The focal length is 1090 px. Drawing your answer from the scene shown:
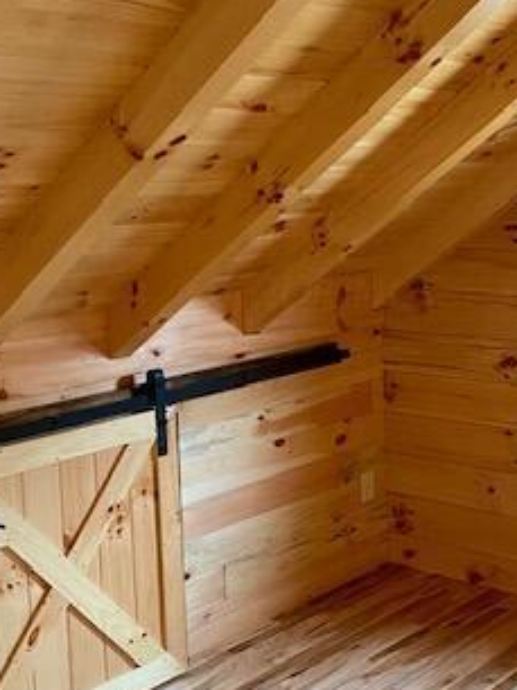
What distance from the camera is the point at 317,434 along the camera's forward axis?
3918 millimetres

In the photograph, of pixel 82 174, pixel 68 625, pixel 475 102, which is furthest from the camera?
pixel 68 625

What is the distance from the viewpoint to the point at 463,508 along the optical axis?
13.3ft

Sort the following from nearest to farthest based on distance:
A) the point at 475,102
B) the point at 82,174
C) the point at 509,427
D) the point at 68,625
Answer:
1. the point at 82,174
2. the point at 475,102
3. the point at 68,625
4. the point at 509,427

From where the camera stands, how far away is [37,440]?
302cm

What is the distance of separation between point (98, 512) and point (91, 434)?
0.77 feet

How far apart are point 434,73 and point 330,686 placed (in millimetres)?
1872

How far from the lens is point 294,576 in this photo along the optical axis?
3.88 m

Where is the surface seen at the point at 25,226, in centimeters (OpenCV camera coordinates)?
(-50, -26, 237)

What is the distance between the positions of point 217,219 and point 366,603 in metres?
1.80

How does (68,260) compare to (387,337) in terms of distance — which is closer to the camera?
(68,260)

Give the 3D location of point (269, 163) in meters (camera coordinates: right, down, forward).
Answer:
(0.03, -0.42, 2.52)

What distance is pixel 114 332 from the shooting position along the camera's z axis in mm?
3129

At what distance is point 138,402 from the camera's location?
3246 mm

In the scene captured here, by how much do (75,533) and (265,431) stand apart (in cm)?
81

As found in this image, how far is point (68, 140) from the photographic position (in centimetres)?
213

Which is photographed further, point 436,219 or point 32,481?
point 436,219

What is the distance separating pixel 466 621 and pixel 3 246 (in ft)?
7.10

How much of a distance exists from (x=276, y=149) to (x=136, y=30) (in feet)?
2.22

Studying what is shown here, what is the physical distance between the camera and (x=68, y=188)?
2218 mm

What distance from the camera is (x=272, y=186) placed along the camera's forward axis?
2.52 m

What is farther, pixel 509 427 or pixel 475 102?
pixel 509 427

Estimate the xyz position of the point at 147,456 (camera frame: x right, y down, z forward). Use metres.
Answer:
(-0.33, 0.33, 3.31)
